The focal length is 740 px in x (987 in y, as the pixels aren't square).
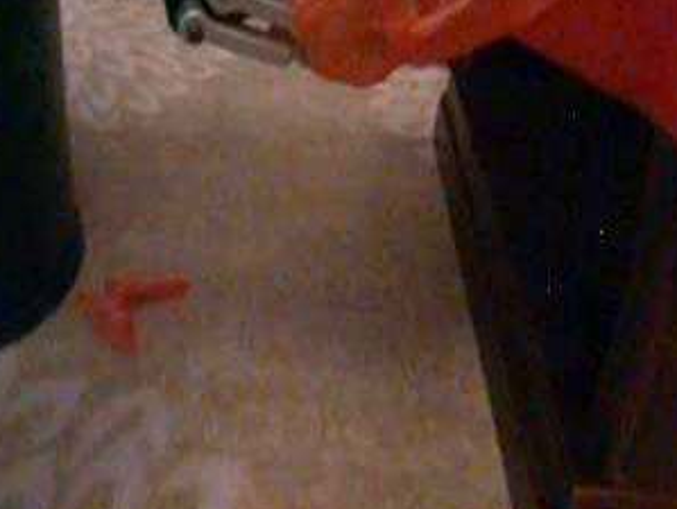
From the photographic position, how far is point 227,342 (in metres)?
0.561

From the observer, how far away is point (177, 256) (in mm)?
625

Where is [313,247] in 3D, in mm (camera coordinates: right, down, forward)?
(-24, -4, 659)

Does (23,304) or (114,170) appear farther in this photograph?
(114,170)

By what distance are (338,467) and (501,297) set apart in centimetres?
15.7

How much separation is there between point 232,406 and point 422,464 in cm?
13.5

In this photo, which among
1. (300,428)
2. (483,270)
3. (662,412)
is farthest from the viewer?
(483,270)

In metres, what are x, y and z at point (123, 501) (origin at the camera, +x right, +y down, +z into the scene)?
(-0.137, 0.118, 0.449)

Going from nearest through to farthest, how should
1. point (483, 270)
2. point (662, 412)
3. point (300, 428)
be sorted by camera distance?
point (662, 412)
point (300, 428)
point (483, 270)

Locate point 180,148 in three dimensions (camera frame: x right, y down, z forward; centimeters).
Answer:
(-16.4, -8.1, 74.3)

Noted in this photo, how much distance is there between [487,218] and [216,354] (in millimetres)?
227

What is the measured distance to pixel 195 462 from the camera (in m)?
0.479

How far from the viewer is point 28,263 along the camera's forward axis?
1.712 feet

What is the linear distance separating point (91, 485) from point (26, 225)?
0.515 ft

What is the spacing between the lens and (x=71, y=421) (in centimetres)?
48.6

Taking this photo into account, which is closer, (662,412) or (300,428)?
(662,412)

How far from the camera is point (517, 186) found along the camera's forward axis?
590 mm

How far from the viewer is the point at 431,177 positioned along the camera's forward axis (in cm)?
76.6

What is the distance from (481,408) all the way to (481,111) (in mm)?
208

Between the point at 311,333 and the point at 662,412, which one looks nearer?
the point at 662,412

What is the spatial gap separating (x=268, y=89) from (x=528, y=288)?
0.417m

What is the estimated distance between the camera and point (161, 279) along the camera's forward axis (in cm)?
59.8

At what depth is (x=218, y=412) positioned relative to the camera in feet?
1.678
